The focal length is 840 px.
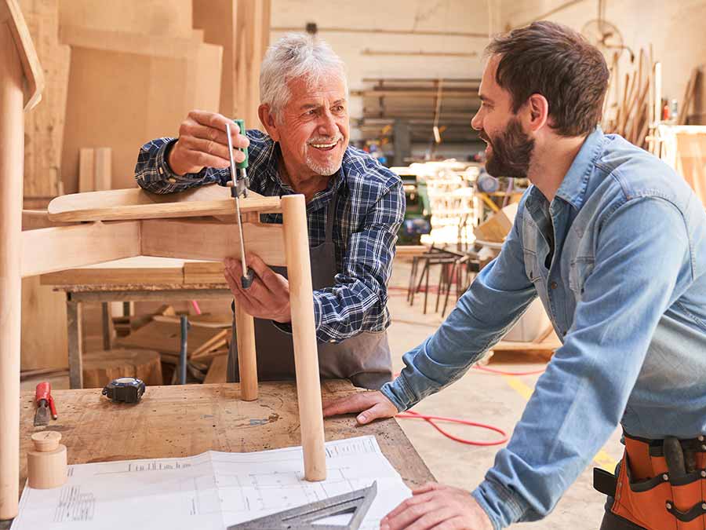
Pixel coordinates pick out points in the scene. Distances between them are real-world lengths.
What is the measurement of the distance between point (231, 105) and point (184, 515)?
520 centimetres

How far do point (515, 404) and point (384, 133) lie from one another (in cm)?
1051

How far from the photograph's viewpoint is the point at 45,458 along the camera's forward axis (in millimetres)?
1513

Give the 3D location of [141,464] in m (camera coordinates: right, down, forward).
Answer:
(-0.41, 0.39, 1.63)

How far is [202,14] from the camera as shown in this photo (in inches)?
255

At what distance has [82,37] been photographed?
5.80 metres

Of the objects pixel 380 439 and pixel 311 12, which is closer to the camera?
pixel 380 439

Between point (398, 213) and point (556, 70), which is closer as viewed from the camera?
point (556, 70)

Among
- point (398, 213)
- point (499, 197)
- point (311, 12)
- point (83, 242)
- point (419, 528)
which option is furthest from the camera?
point (311, 12)

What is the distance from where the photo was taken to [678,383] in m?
1.56

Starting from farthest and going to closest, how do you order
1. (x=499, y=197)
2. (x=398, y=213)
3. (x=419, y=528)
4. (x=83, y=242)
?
(x=499, y=197)
(x=398, y=213)
(x=83, y=242)
(x=419, y=528)

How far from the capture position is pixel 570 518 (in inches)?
147

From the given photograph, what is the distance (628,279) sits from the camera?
1318mm

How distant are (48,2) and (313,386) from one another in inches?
195

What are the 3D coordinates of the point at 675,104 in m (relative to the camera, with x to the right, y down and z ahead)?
(3.33, -1.66, 8.57)

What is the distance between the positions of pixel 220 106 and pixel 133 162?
80 centimetres

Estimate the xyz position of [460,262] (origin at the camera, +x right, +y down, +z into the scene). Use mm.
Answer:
(966, -21, 7482)

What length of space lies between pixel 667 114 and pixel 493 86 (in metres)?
7.52

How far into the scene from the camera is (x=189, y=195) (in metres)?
1.70

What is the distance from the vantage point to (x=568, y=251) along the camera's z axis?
1.62 m

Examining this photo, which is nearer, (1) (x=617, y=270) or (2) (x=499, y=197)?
(1) (x=617, y=270)

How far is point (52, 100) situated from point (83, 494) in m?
4.72

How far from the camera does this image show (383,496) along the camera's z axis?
1457 mm
